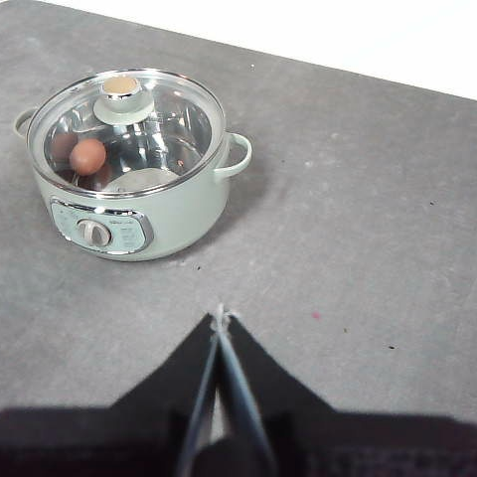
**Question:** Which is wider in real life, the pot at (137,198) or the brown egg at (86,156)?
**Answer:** The pot.

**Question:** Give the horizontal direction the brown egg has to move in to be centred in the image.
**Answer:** Right.

